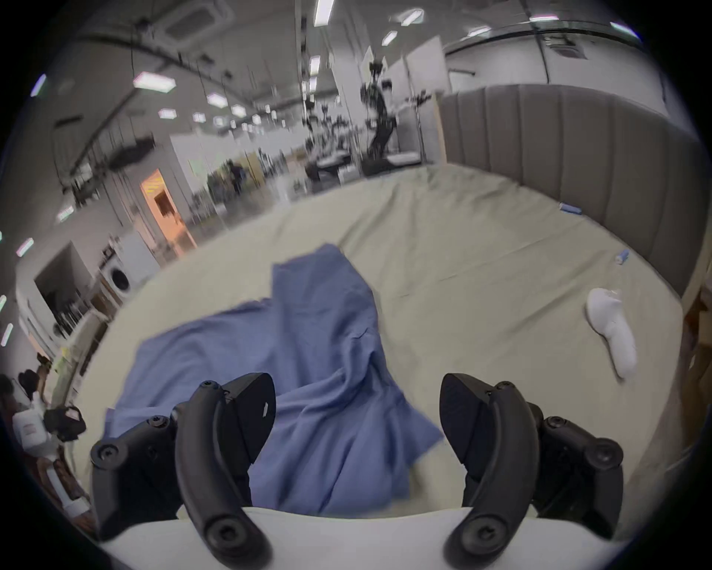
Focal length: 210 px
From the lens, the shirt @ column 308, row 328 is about 28.3 centimetres away.
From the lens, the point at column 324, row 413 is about 18.9 centimetres away.
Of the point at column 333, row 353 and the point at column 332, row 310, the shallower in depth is the point at column 333, row 353.
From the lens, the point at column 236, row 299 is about 38.4 centimetres away.
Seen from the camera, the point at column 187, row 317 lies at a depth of 38.6 centimetres.
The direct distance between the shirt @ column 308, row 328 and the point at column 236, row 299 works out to 20.5 centimetres.
